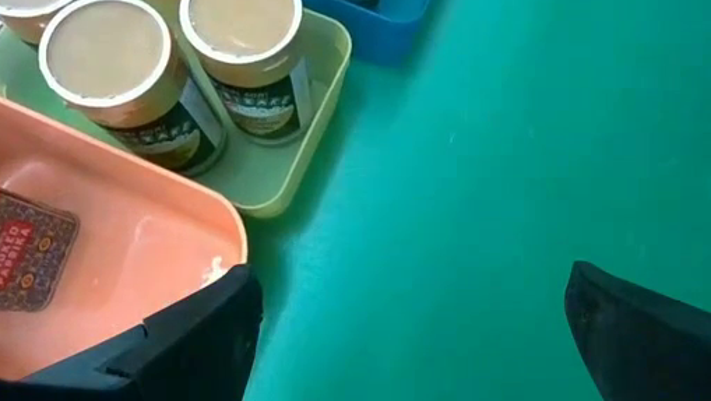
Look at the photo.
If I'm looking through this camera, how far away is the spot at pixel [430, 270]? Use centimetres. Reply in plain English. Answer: The range from the camera to the spot at pixel [430, 270] is 30.7 cm.
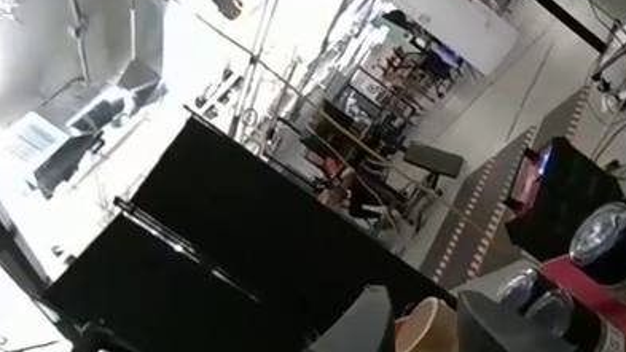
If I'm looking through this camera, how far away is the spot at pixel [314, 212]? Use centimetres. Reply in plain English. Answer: The range from the camera to the spot at pixel [314, 212] is 243.4 cm.
